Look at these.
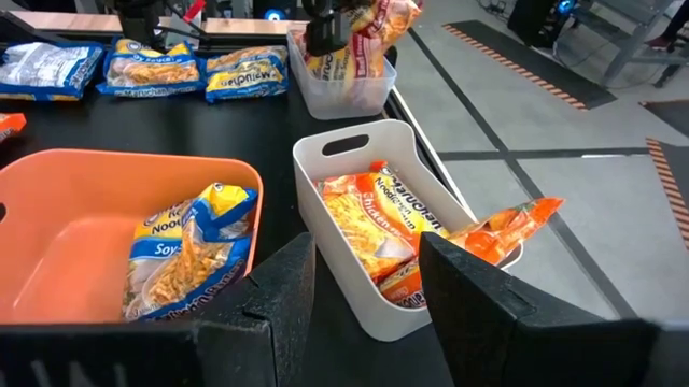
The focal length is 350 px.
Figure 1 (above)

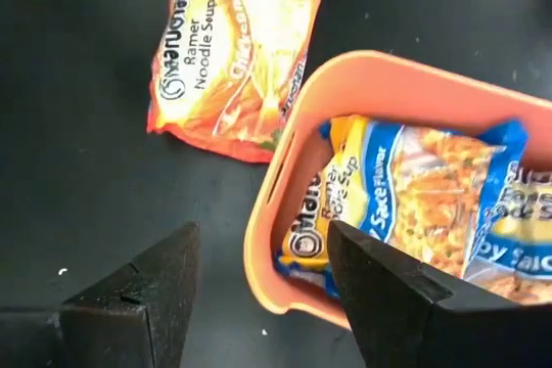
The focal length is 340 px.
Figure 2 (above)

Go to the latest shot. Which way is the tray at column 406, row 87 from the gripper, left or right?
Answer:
Right
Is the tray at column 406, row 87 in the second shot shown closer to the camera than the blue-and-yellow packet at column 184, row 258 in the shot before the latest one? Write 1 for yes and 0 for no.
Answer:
1
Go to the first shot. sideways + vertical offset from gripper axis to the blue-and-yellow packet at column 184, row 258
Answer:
Left by 12.5cm; down by 7.9cm
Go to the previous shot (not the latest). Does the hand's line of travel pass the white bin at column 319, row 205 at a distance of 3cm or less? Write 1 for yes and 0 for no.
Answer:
0
